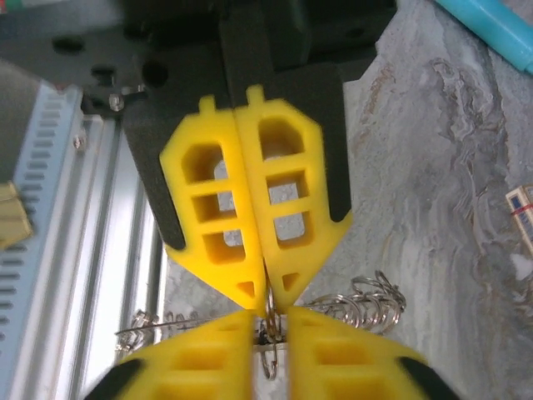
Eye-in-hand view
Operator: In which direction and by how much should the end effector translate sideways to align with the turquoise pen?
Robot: right: 243 millimetres
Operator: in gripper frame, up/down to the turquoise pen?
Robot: up: 88 millimetres
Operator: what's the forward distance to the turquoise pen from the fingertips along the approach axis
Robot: 302 millimetres
